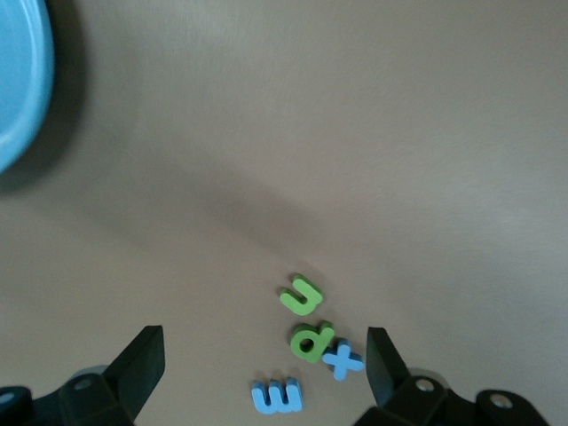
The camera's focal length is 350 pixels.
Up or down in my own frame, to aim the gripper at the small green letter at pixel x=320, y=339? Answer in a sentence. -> For pointing at the small green letter at pixel x=320, y=339, the required vertical shift in gripper coordinates is down.
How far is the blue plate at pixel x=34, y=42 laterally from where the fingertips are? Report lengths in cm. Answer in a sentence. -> The left/right gap between the gripper fingers and the blue plate at pixel x=34, y=42 measures 13.4cm left.
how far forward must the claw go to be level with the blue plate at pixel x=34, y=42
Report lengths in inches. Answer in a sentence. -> The remaining forward travel before the fingers are even with the blue plate at pixel x=34, y=42 is 1.8in.
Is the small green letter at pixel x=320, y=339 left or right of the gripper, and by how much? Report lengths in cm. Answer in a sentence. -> Measured left/right from the fingertips, the small green letter at pixel x=320, y=339 sits 3.4cm right.
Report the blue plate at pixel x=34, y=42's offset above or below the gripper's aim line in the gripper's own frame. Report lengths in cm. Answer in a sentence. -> For the arm to point straight at the blue plate at pixel x=34, y=42, its up/down shift in the gripper's own frame is 15.9cm up.
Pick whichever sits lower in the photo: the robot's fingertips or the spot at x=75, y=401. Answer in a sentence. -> The spot at x=75, y=401 is lower in the photo.
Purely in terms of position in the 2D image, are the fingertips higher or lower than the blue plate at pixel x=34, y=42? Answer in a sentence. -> In the 2D image, the fingertips appear lower than the blue plate at pixel x=34, y=42.
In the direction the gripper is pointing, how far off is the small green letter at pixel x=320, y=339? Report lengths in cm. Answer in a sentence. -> Depth-wise, along the approach, the small green letter at pixel x=320, y=339 lies in front of the fingers by 7.8cm.
